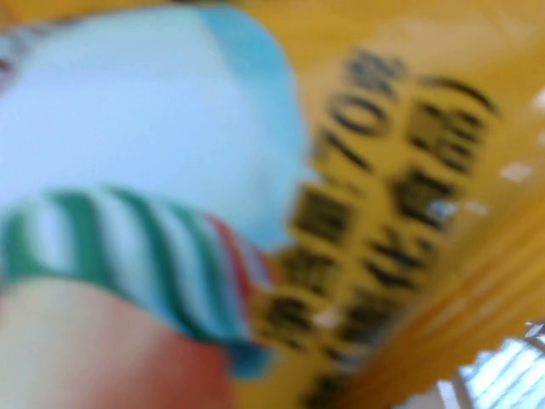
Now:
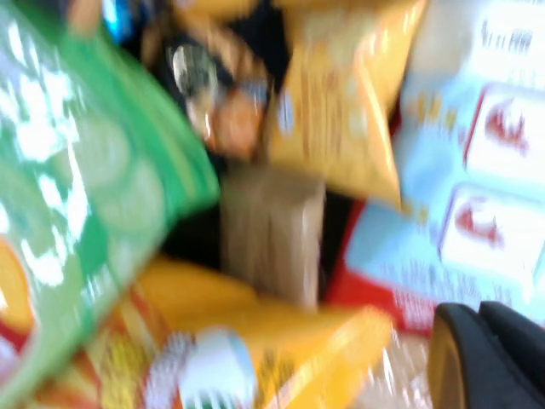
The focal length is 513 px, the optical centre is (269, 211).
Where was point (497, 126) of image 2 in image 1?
out of view
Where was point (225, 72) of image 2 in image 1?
out of view
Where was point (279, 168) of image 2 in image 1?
out of view
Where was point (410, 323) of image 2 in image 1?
out of view
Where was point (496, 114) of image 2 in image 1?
out of view
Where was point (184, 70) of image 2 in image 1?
out of view
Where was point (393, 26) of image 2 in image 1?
out of view
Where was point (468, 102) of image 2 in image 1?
out of view
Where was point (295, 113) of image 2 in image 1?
out of view
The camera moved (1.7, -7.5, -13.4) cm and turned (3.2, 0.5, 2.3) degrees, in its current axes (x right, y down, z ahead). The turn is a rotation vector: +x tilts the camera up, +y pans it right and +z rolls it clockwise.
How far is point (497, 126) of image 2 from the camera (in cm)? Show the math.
In image 1: out of view, so can't triangulate
Estimated depth ≈ 20.6 cm
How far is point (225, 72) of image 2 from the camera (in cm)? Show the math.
In image 1: out of view, so can't triangulate
Estimated depth ≈ 24.3 cm
